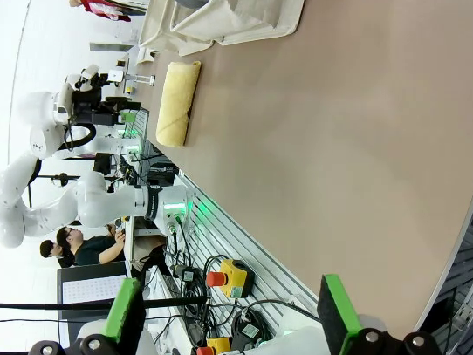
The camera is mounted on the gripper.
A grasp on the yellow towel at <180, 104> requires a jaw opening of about 0.077 meters.
